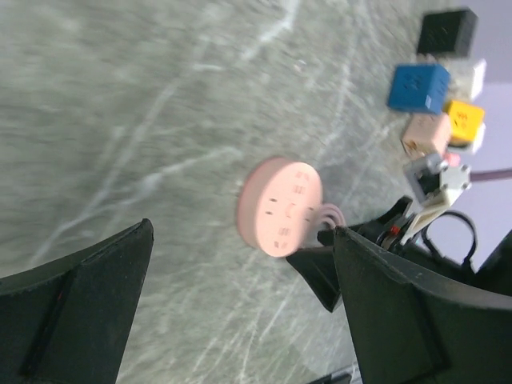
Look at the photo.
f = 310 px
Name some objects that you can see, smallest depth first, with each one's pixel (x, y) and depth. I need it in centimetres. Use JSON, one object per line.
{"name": "blue cube", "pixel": [422, 88], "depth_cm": 42.2}
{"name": "black cube", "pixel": [449, 34], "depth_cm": 44.3}
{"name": "pink cube", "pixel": [425, 134], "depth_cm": 49.5}
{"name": "white block", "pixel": [466, 84], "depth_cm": 53.2}
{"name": "yellow cube", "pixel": [466, 119], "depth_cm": 54.0}
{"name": "white block", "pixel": [476, 145], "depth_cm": 66.2}

